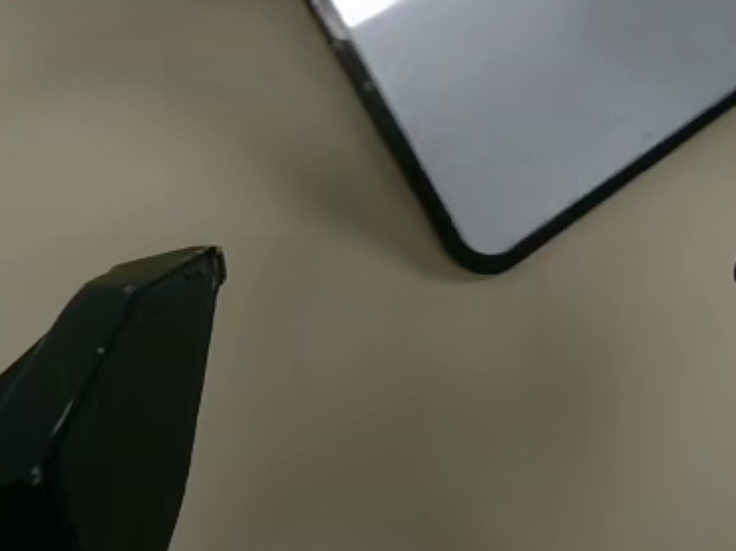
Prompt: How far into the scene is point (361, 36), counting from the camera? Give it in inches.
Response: 6.3 in

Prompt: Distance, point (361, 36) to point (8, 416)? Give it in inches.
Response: 4.5 in

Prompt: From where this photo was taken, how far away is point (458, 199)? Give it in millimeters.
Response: 168 mm

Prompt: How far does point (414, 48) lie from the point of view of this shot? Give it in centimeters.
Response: 16.3 cm

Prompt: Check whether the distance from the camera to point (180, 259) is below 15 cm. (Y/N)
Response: Y

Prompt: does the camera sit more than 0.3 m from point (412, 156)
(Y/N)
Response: N

